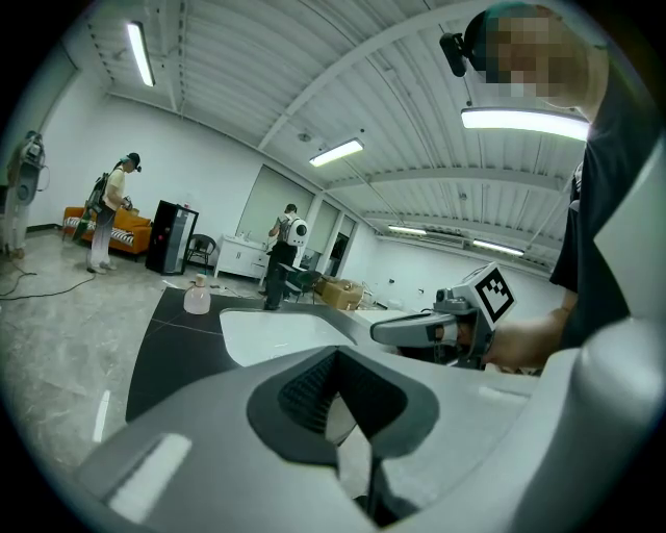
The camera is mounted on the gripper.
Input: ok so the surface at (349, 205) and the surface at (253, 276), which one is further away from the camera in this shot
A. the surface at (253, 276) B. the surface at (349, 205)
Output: B.
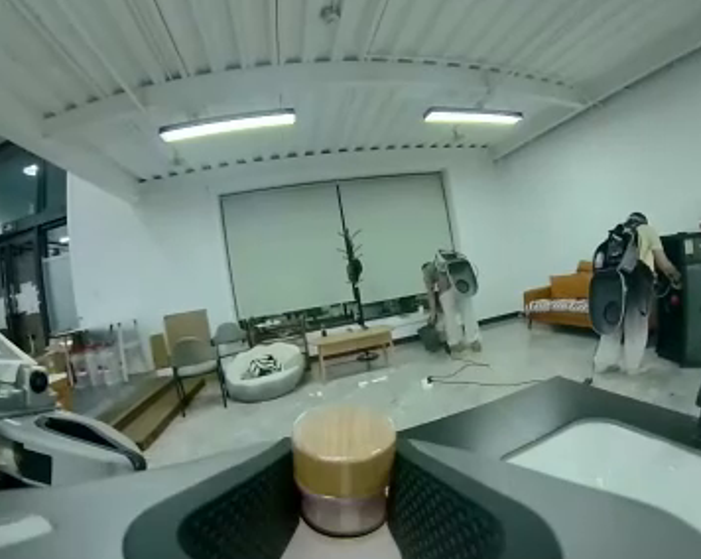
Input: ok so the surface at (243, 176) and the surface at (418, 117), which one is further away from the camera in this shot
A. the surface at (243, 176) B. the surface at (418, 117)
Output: A.
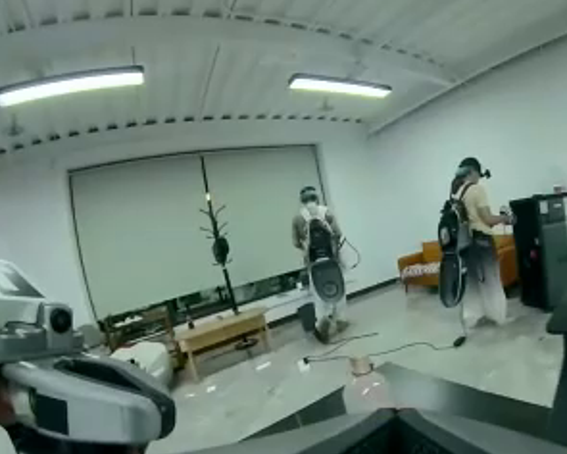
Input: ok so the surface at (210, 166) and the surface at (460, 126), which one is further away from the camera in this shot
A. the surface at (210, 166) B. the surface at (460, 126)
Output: A.
